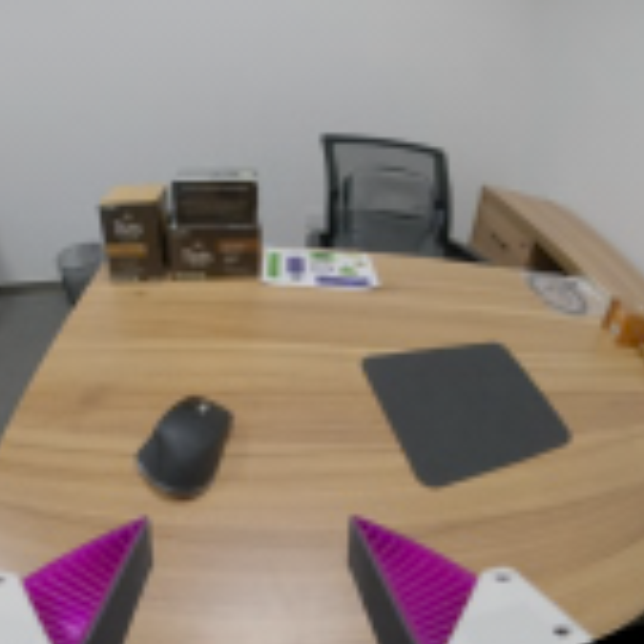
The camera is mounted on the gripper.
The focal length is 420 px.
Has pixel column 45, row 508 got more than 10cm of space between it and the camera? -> Yes
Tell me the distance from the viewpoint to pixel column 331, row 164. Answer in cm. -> 119.2cm.
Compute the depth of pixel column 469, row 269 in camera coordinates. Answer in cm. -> Approximately 83.5cm.
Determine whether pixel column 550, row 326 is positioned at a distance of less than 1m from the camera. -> Yes
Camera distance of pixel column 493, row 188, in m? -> I'd say 1.513m.
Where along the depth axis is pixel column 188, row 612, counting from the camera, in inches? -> I'd estimate 10.2in.
